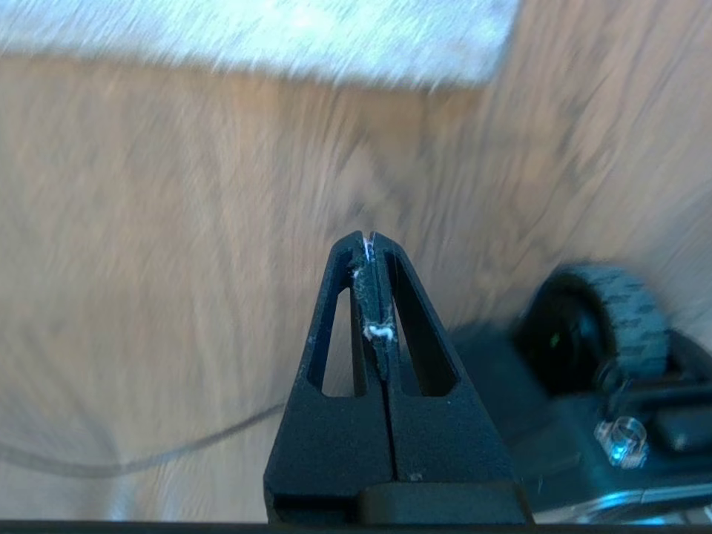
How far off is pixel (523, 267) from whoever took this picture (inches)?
21.1 inches

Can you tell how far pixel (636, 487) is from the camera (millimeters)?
348 millimeters

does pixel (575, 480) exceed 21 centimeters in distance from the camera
yep

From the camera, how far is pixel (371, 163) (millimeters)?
408 millimeters

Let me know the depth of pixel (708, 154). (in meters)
0.465 meters

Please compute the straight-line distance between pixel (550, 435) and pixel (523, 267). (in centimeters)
20.7 centimeters

